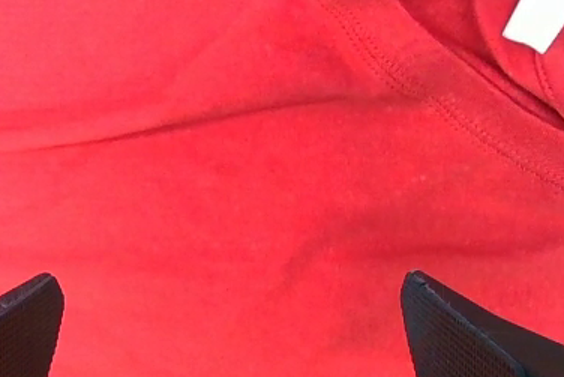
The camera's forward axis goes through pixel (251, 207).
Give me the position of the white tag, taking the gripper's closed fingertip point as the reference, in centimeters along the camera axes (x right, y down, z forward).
10.4, -8.7, 4.2
